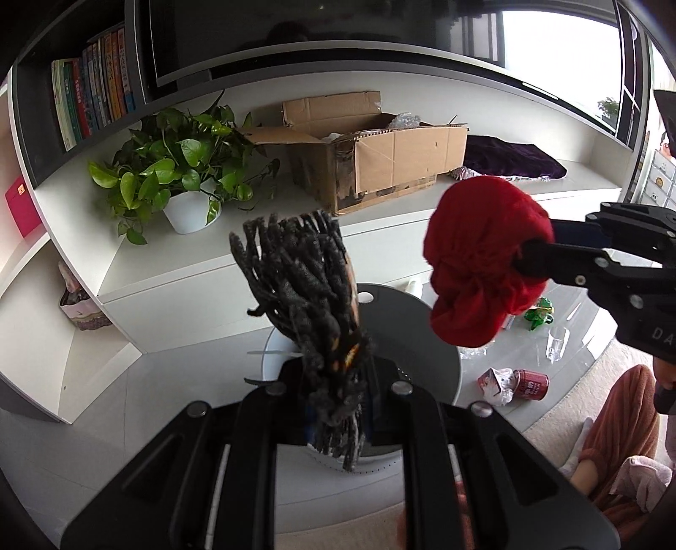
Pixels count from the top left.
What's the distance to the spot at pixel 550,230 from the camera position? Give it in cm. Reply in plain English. Depth: 10 centimeters.
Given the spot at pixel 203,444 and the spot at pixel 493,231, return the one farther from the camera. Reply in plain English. Farther: the spot at pixel 493,231
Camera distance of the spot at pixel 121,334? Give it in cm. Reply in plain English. Around 52 centimeters.
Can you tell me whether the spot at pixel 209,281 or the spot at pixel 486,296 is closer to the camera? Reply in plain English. The spot at pixel 486,296 sits closer.
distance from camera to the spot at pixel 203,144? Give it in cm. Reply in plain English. It's 37 centimeters away.
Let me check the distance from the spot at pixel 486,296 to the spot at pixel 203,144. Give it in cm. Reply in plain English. Roughly 47 centimeters in a straight line.
